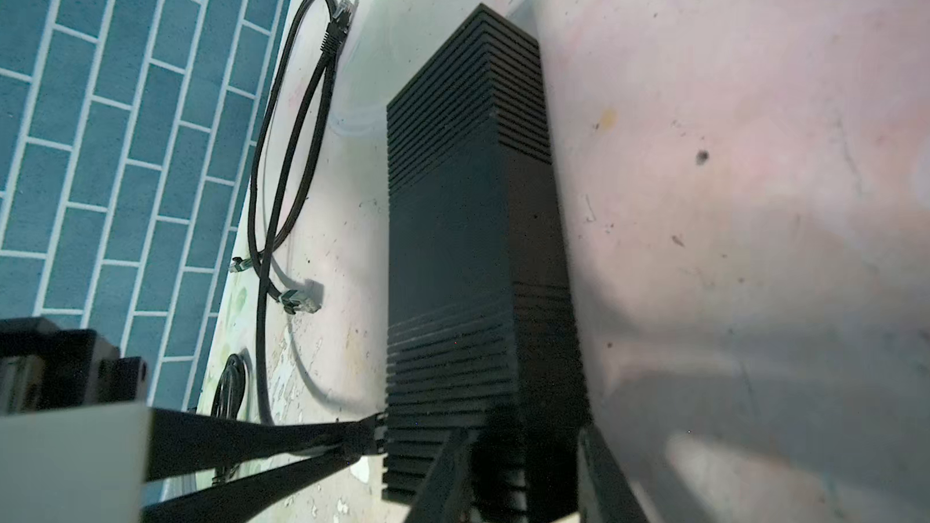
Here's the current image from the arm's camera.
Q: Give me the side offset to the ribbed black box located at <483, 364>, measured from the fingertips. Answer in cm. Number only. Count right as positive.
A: -0.7
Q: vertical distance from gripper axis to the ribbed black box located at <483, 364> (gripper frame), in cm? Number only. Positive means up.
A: 1.4
